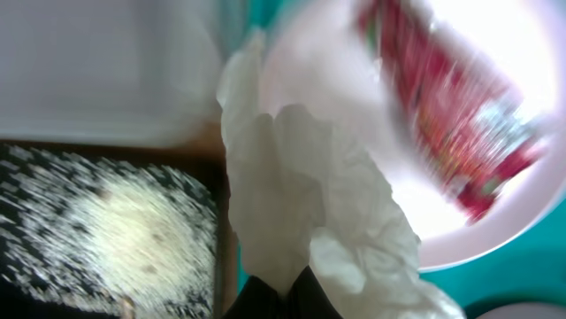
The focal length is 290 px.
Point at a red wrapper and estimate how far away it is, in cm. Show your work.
Pixel: (461, 97)
Edges: (408, 119), (500, 73)
Apparent size = √((500 - 408)² + (119 - 73)²) = 103 px
Actual size ≈ 5.6 cm
Distance from the camera = focal length · actual size / apparent size = 290 · 5.6 / 103 = 15.8 cm
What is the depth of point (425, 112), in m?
0.164
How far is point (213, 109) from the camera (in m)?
0.193
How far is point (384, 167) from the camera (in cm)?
18.7
